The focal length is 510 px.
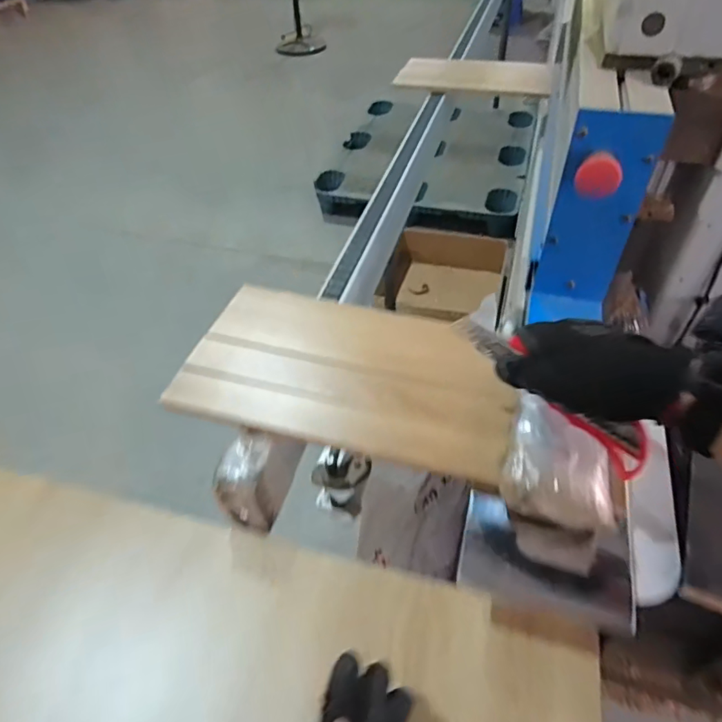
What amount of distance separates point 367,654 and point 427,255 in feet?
5.65

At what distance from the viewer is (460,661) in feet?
1.44

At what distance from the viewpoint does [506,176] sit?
225.5 cm

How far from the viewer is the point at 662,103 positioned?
470mm

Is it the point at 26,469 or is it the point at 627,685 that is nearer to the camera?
the point at 627,685

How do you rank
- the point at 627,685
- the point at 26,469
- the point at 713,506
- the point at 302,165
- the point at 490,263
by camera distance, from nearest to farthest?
the point at 713,506
the point at 627,685
the point at 26,469
the point at 490,263
the point at 302,165

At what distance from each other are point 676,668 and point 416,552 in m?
0.46

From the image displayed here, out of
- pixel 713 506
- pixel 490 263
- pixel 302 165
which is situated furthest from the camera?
pixel 302 165

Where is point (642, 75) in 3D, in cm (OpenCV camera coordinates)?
(27.9, -28.2, 50.0)

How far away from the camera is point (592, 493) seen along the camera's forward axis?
0.43 metres

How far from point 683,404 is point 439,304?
1.56m

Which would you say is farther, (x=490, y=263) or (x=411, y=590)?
(x=490, y=263)

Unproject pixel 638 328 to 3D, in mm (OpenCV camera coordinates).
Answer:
(382, -44, 695)

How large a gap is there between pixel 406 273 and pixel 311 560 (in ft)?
5.29

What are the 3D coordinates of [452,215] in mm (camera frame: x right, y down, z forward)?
(384, -613, 2122)

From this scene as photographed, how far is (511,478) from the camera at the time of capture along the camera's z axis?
1.452 ft

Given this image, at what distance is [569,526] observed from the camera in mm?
414

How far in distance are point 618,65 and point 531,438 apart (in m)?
0.39

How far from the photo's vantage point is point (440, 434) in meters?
0.50

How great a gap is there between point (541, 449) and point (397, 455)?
0.428ft

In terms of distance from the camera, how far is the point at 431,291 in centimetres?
194.4

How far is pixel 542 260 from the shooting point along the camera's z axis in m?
0.58

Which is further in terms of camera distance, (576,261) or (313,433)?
(576,261)
